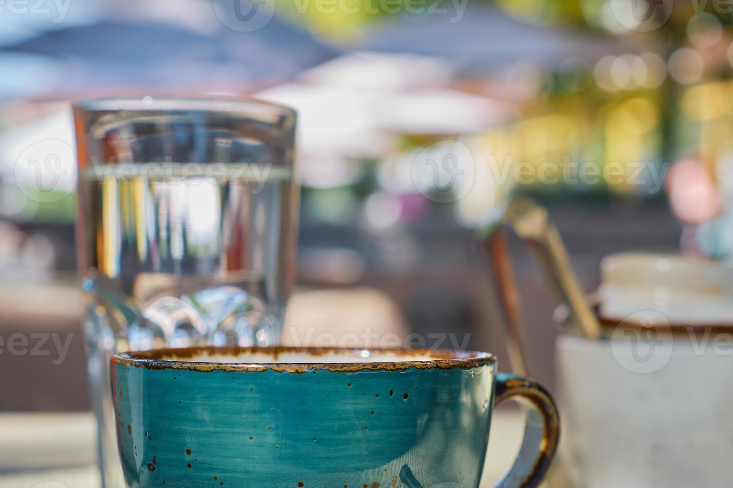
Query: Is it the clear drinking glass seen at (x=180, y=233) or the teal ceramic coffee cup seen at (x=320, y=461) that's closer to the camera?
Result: The teal ceramic coffee cup.
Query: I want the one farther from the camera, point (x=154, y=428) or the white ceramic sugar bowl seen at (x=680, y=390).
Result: The white ceramic sugar bowl seen at (x=680, y=390).
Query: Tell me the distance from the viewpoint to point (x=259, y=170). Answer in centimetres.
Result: 57.4 centimetres.
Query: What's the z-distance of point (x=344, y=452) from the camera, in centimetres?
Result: 41.9 centimetres.
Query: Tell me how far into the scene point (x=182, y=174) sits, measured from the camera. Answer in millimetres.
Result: 561 millimetres.
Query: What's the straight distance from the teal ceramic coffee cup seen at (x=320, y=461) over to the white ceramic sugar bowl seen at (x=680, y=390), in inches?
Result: 8.9 inches.
